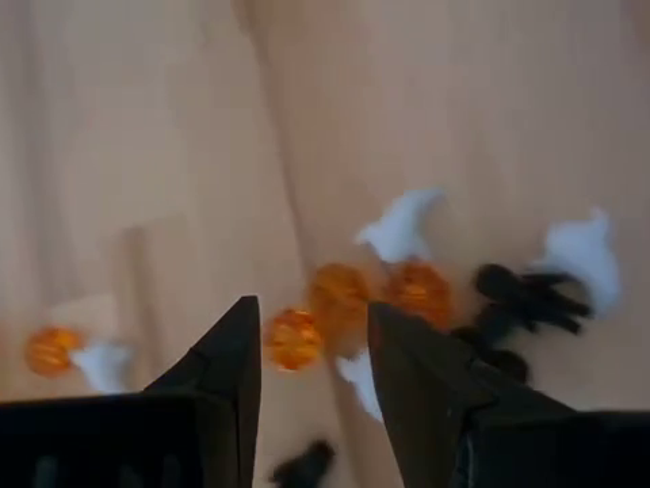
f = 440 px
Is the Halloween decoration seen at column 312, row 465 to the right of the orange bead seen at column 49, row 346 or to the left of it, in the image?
Right.
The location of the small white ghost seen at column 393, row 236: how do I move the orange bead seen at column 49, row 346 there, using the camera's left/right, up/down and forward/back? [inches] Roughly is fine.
6 inches to the right, 2 inches up, 2 inches back.
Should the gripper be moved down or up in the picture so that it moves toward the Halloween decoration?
Down.
